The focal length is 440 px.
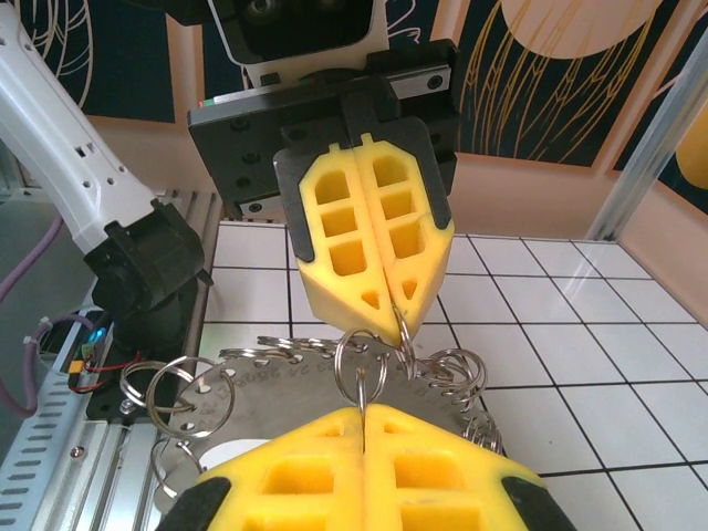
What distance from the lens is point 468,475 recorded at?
6.5cm

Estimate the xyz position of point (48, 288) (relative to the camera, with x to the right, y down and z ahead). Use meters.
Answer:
(-0.351, 0.021, 0.497)

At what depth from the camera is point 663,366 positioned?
0.56 m

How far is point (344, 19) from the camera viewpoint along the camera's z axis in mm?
124

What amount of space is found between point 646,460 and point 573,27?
577 millimetres

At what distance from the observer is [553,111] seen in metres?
0.70

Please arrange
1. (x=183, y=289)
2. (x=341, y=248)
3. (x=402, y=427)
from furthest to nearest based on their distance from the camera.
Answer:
(x=183, y=289) → (x=341, y=248) → (x=402, y=427)

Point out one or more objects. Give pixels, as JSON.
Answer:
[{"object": "keyring", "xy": [290, 344]}]

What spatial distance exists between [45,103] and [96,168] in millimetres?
57

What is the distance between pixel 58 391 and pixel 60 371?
0.03m

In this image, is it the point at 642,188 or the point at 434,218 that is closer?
the point at 434,218

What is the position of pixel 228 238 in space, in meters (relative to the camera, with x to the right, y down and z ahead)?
(-0.179, -0.045, 0.625)

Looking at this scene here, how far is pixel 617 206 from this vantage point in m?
0.82

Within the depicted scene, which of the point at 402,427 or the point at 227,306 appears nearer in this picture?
the point at 402,427

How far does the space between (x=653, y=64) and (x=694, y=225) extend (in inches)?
10.34

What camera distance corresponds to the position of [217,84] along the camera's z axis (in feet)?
1.99

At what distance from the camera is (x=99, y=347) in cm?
43.3

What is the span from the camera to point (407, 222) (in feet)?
0.45
